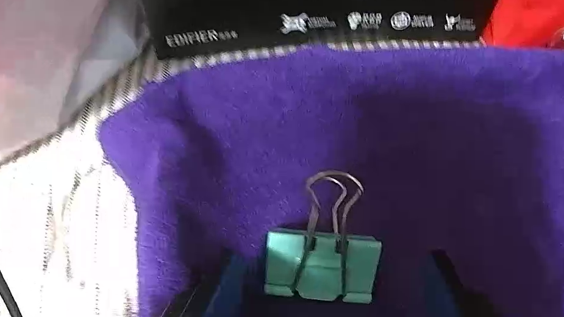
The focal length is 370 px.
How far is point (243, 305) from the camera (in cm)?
13.3
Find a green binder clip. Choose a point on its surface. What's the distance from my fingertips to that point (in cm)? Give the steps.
Where the fingertips would meet: at (330, 257), depth ≈ 13.1 cm
Green binder clip: at (308, 264), depth ≈ 13.2 cm
Forward = object depth - fingertip depth = 13.2 - 13.1 = 0.1 cm
Right of the fingertips ≈ -0.8 cm
Down from the fingertips ≈ 0.3 cm
Total distance = √(forward² + right² + down²) = √(0.1² + (-0.8)² + 0.3²) = 0.9 cm
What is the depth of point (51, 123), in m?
0.158
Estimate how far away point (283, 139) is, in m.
0.163
